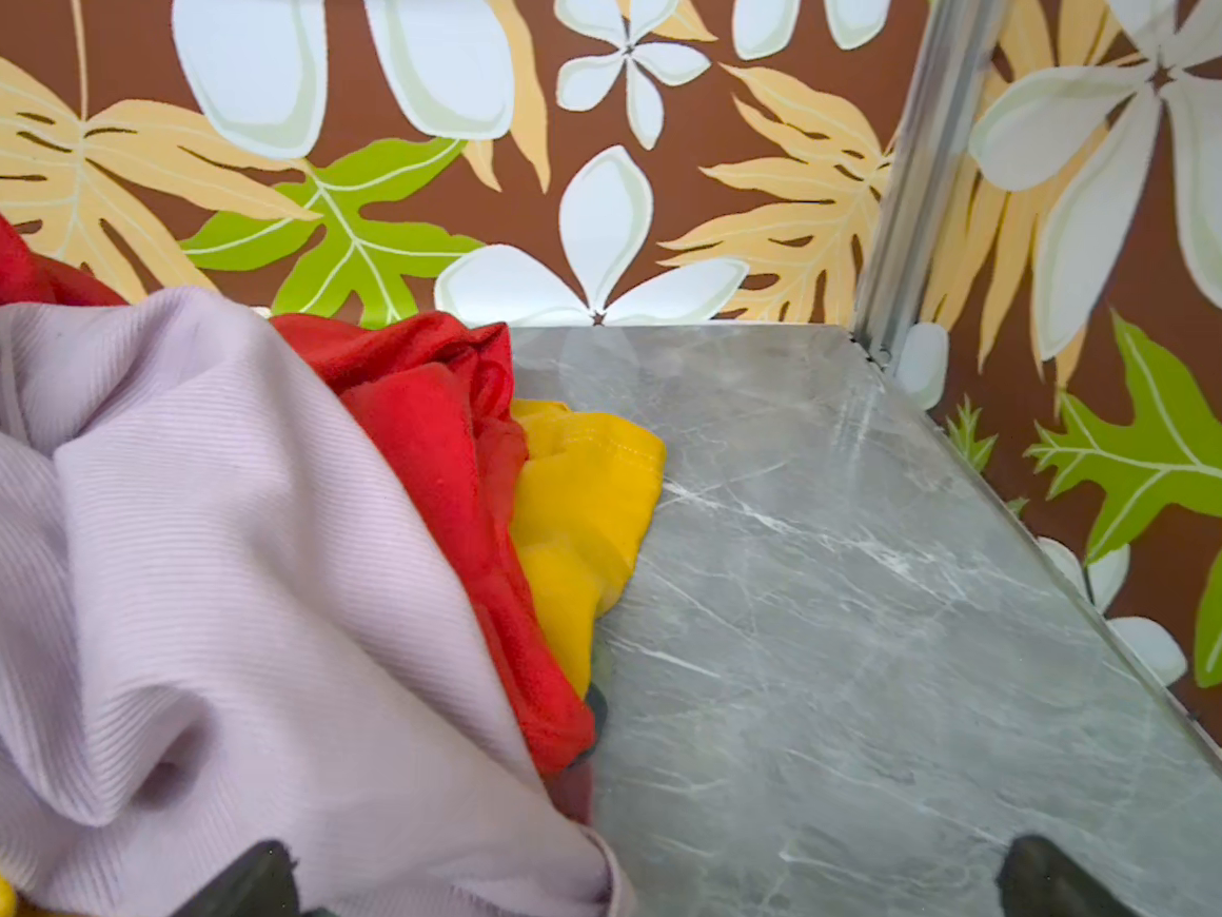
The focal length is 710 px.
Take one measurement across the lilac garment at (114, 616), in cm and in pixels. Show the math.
Actual size ≈ 13.5 cm
Edge pixels: (72, 910), (162, 294)
Apparent size = sqrt((162 - 72)^2 + (910 - 294)^2) = 623 px
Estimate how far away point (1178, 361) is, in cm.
33.5
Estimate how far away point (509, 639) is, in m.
0.190
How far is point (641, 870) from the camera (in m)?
0.217
